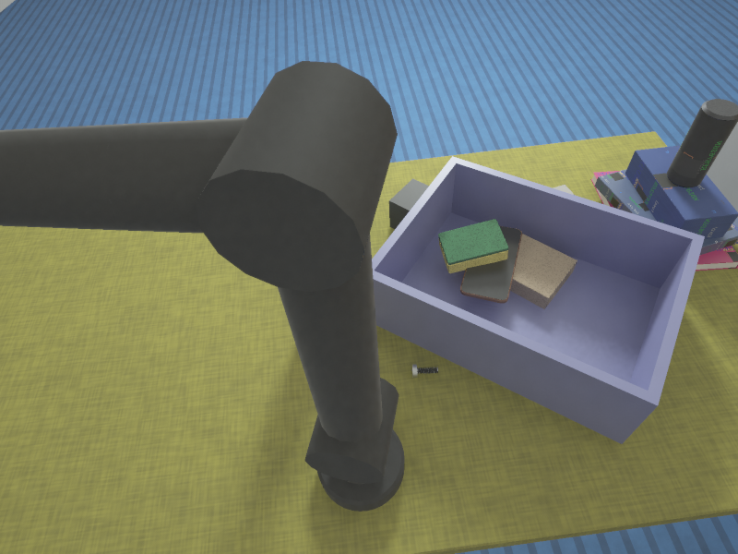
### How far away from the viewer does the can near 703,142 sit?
Around 74.7 centimetres.

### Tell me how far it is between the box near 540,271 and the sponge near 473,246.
The distance is about 11.6 centimetres.

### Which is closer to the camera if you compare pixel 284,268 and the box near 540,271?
Pixel 284,268 is nearer.

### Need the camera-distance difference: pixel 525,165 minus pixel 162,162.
I'd say 75.2 centimetres.

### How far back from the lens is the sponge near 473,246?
It's 79.6 centimetres away.

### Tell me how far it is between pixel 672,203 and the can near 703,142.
approx 9.9 centimetres

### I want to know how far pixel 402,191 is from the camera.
I'd say 89.2 centimetres.

